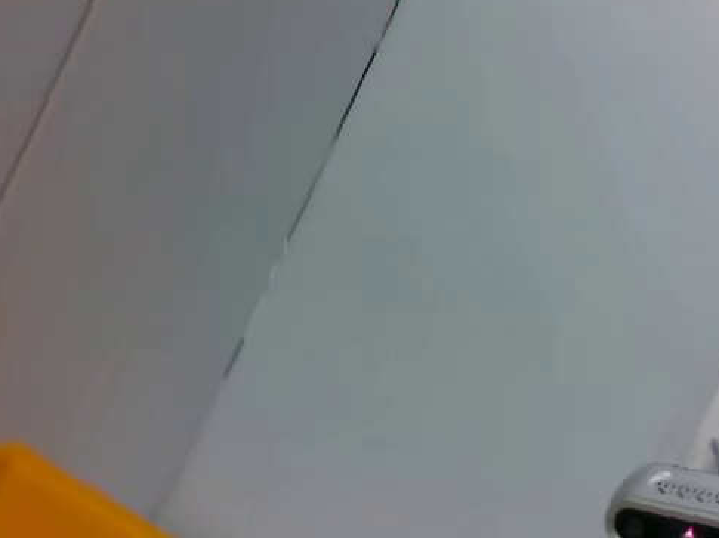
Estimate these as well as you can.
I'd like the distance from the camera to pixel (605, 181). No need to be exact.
814 mm
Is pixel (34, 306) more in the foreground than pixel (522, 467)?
yes
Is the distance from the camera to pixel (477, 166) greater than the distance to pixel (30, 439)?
yes
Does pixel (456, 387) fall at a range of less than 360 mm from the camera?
no
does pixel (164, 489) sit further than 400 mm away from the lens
yes
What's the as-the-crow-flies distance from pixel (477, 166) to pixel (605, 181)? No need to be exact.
116 mm
